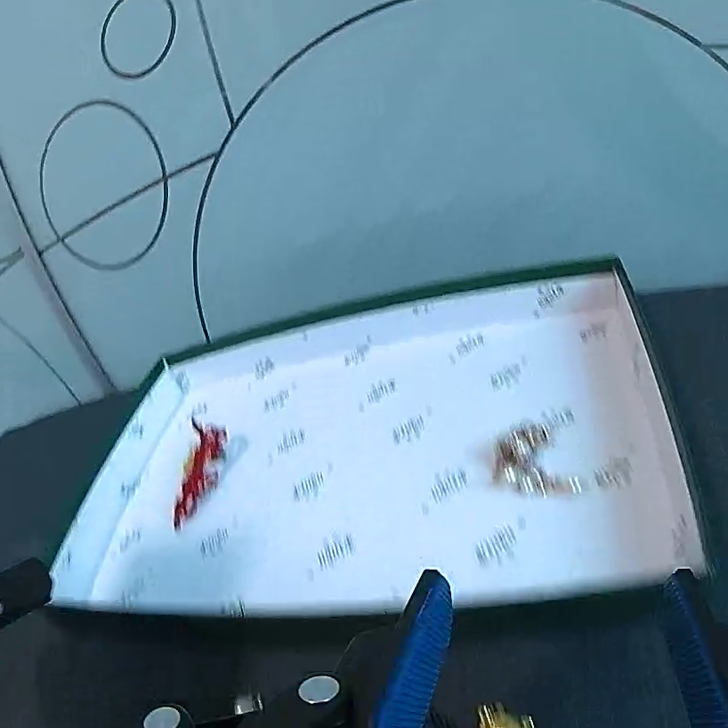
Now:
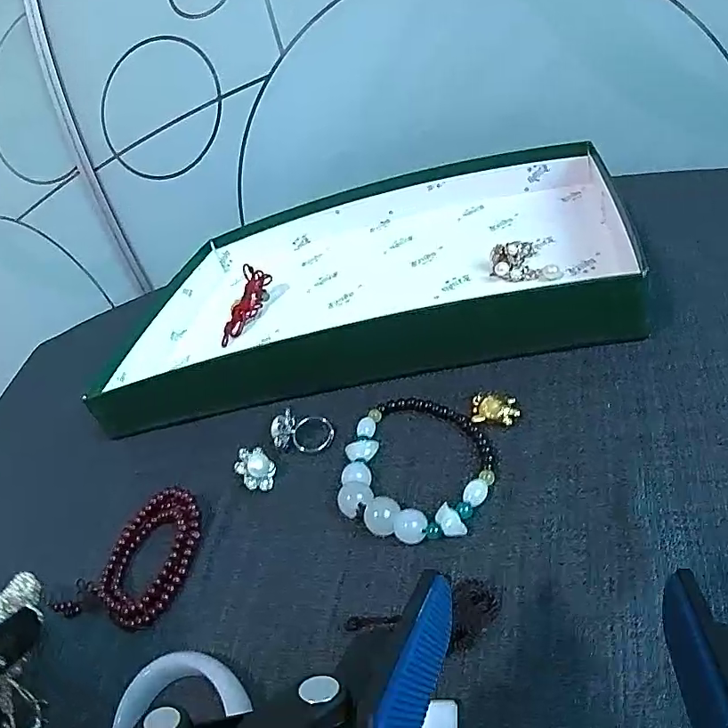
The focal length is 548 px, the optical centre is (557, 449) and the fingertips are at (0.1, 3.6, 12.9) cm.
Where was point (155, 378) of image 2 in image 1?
[100, 610]
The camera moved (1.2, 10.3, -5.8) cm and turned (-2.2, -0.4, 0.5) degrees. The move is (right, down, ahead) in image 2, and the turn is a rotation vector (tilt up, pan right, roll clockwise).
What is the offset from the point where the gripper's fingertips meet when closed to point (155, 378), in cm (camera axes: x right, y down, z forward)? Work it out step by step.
In image 1: (100, 610)
Lens distortion: too large to triangulate
Estimated depth: about 23.3 cm
Right of the camera: about -21.5 cm
Down from the camera: about -3.8 cm
Offset = (right, down, depth) - fingertips = (-21.5, -3.8, 23.3) - (0.1, 3.6, 12.9) = (-21.6, -7.4, 10.4) cm
Would closing now pinch that exact spot? no
